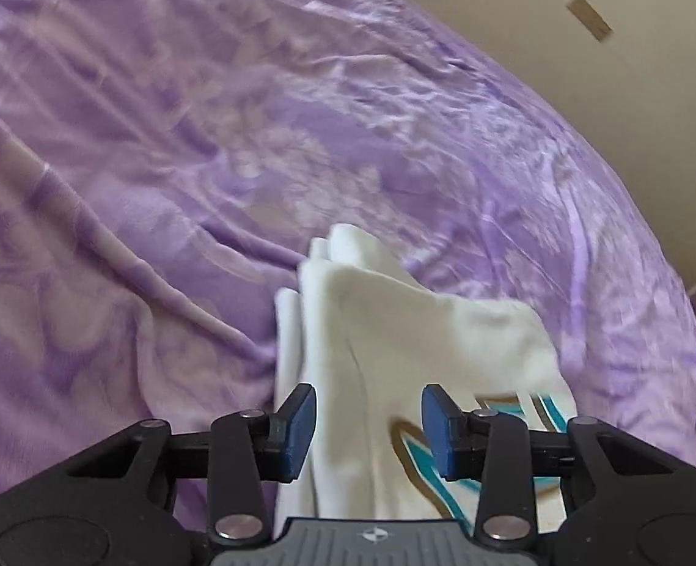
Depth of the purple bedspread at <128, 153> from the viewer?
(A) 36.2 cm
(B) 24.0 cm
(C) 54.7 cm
B
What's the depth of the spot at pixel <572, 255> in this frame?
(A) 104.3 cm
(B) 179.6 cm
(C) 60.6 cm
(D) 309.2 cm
C
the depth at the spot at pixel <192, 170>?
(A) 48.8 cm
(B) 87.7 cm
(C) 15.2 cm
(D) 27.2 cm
D
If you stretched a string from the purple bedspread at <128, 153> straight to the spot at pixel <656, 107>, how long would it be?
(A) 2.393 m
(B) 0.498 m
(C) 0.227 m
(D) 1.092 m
A
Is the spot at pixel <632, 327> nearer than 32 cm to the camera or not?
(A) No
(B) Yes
A
